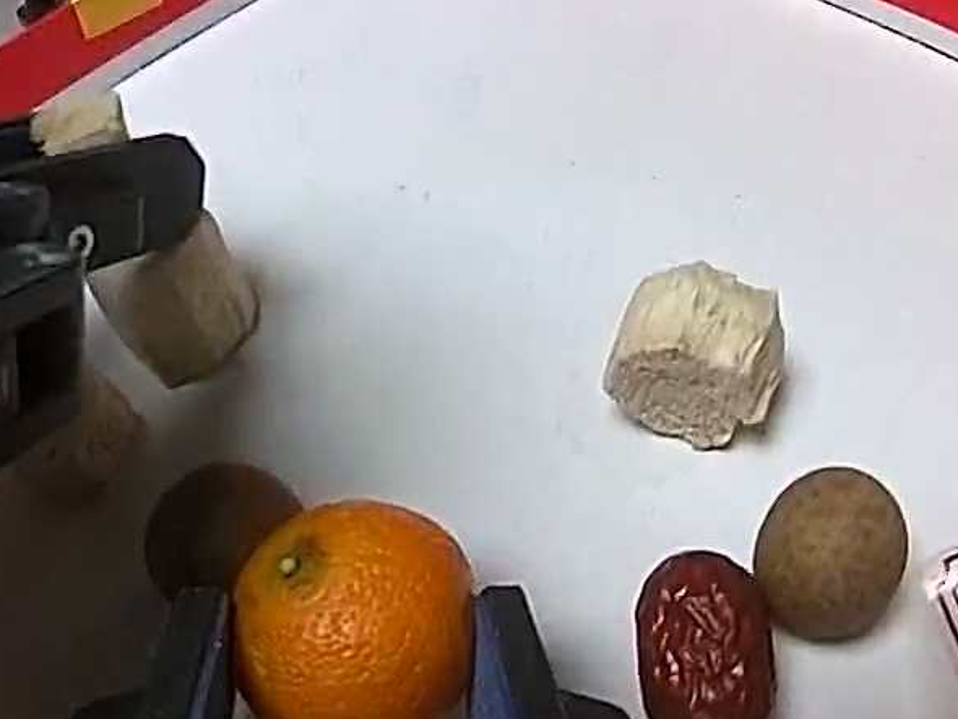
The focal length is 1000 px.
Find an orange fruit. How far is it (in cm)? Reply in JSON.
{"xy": [358, 599], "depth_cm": 11.0}
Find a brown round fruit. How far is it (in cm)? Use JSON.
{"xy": [837, 547], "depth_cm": 11.8}
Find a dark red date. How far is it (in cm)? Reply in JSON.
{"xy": [700, 620], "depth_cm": 11.9}
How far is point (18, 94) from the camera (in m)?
0.247
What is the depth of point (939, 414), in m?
0.145
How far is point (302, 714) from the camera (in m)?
0.110
